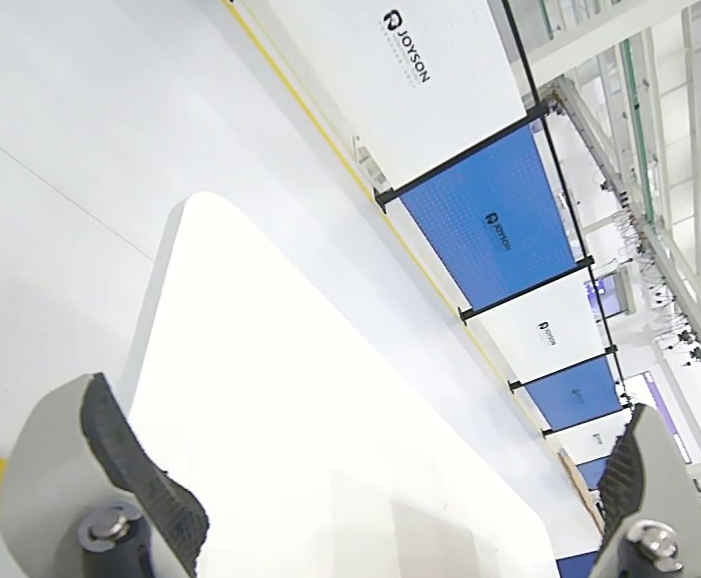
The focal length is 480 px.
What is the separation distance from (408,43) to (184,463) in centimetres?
276.9

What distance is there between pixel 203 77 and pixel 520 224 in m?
2.301

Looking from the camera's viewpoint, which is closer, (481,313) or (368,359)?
(368,359)

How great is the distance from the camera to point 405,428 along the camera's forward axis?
19.23 inches

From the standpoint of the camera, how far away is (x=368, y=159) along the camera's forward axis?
3.182m

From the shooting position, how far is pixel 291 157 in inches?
91.27

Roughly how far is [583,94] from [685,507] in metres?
7.717

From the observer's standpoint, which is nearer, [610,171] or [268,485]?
[268,485]

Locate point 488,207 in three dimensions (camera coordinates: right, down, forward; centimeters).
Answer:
(93.2, -54.6, 333.2)

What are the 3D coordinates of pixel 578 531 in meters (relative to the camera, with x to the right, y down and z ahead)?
(2.604, 2.719, 4.861)

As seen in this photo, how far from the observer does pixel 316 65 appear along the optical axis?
273.6 centimetres

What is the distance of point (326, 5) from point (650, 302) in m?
5.523

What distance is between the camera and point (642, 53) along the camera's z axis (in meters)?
5.675

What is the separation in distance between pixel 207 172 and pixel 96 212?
1.739 feet

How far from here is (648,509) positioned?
0.077m

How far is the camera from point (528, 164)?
3.110 m

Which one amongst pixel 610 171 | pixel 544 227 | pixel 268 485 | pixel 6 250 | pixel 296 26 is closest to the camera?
pixel 268 485

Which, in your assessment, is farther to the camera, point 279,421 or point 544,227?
point 544,227

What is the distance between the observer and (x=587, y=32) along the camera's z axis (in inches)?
115.21

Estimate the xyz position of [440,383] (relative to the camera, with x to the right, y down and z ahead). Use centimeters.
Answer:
(55.4, 57.4, 289.1)

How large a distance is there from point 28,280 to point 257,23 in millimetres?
2069

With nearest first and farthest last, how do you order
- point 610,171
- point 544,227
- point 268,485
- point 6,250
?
point 268,485, point 6,250, point 544,227, point 610,171

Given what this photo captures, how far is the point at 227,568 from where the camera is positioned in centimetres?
21.4
